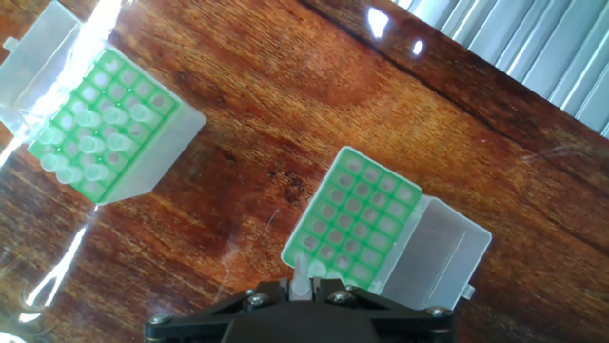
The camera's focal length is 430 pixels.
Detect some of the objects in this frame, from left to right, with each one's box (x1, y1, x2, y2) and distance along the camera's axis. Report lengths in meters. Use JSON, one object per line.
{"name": "green pipette tip box", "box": [29, 48, 206, 204], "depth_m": 0.386}
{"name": "green pipette tip box", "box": [282, 147, 491, 310], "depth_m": 0.389}

